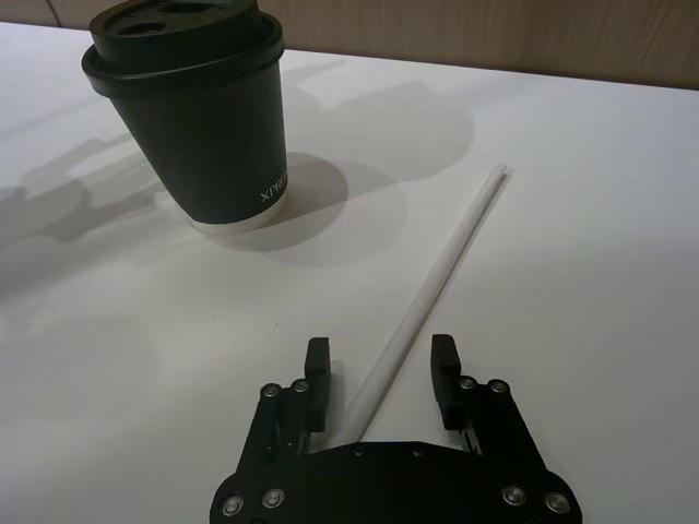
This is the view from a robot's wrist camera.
the spot at [552, 203] range from camera - 10 inches
the spot at [322, 317] depth from viewpoint - 8 inches
Euclidean the spot at [358, 370]–the spot at [80, 295] - 6 inches
depth excess of the spot at [97, 216] over the spot at [267, 151] - 2 inches
